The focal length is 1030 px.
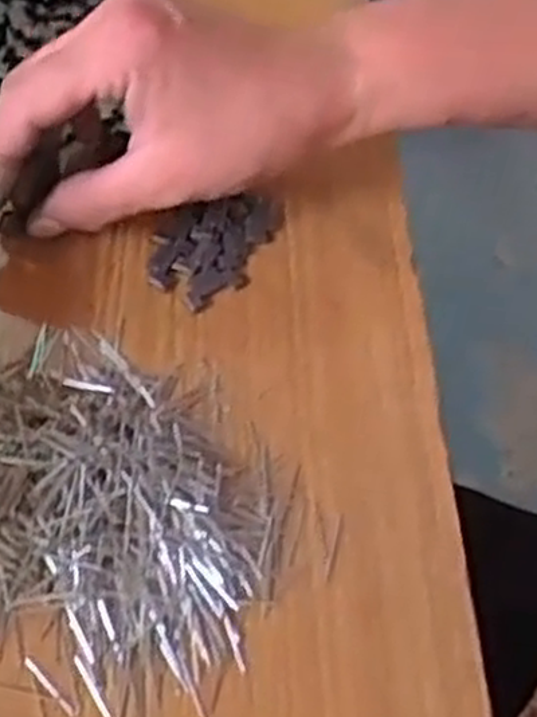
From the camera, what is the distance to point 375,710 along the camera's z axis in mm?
310

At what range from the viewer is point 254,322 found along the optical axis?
36.6 centimetres

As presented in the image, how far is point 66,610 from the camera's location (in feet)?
0.988

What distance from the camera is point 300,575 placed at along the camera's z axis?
0.324 m

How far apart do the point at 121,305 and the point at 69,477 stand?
7.3 centimetres

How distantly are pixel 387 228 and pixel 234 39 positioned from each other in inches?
4.46

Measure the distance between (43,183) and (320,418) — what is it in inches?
4.92

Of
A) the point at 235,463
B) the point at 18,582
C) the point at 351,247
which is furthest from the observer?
the point at 351,247

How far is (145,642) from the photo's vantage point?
30.3 centimetres

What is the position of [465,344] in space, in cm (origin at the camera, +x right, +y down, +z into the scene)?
(24.9, -2.2, 136.3)

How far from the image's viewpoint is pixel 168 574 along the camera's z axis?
1.019 feet

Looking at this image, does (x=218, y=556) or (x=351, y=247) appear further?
(x=351, y=247)

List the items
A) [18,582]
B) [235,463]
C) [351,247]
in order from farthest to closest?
[351,247]
[235,463]
[18,582]

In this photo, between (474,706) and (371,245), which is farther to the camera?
(371,245)

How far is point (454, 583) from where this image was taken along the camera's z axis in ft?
1.097

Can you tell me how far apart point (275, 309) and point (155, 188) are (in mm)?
69

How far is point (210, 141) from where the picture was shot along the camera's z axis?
32.3 cm

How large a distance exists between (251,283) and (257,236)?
0.79 inches

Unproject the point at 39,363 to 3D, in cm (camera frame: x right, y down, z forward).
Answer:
(-7.6, 0.2, 33.8)

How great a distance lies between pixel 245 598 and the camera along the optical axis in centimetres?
31.4

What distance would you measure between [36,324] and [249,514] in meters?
0.096

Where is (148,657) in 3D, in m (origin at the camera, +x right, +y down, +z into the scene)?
(-0.035, 0.084, 0.302)

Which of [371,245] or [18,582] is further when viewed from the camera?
[371,245]
